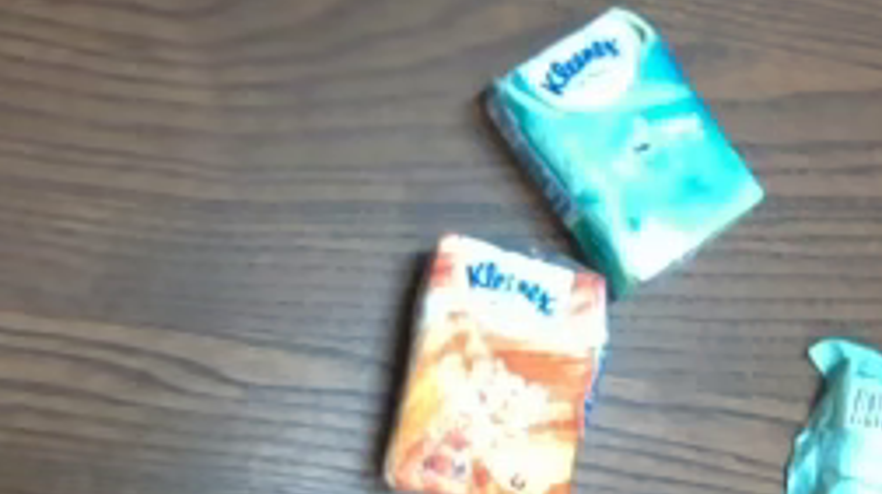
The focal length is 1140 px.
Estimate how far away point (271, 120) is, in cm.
34.4
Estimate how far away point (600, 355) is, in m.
0.359
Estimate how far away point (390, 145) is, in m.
0.351
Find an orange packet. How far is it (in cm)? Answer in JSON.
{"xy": [509, 345], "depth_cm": 31.9}
